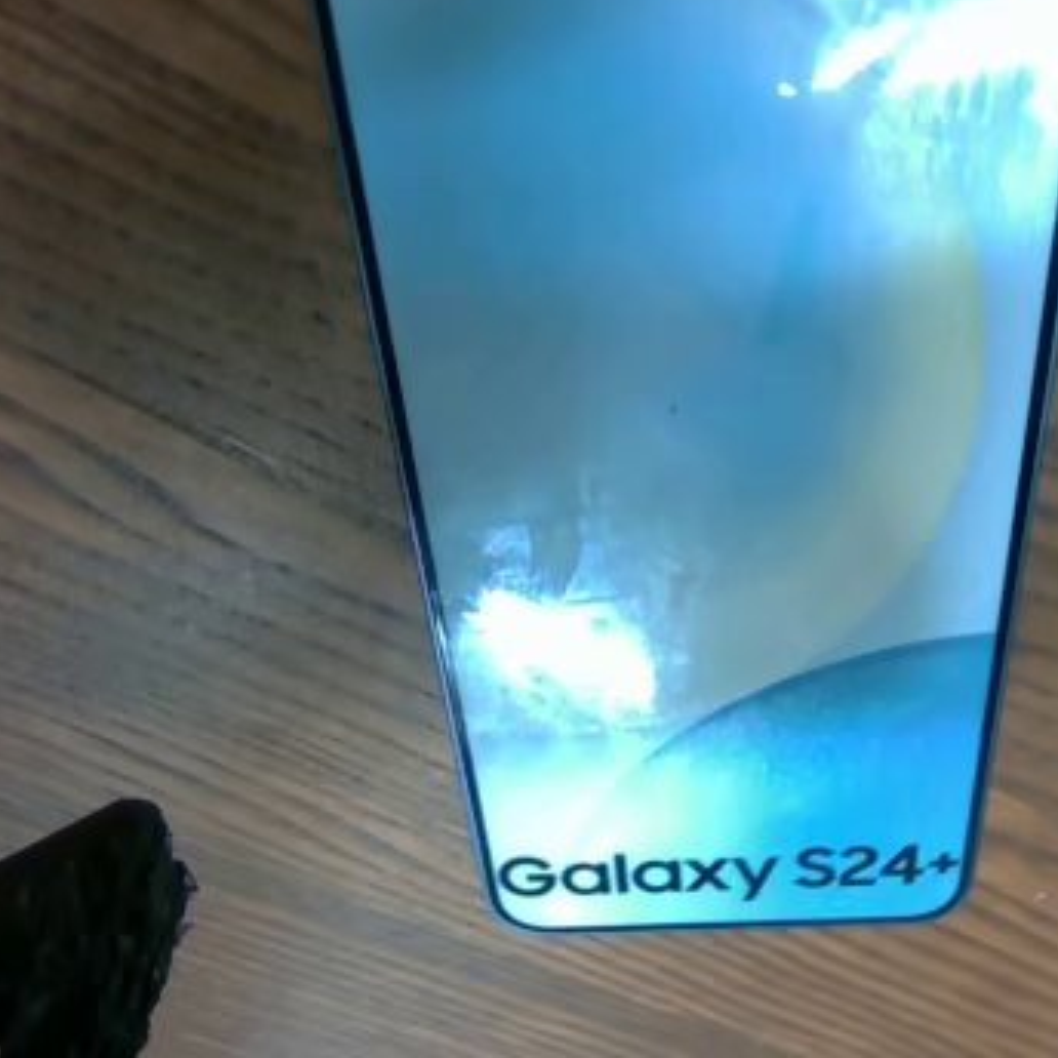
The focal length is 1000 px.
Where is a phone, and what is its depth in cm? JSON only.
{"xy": [715, 161], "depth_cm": 10.0}
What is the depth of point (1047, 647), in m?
0.144
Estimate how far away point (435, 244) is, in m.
0.105
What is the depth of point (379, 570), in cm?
13.5
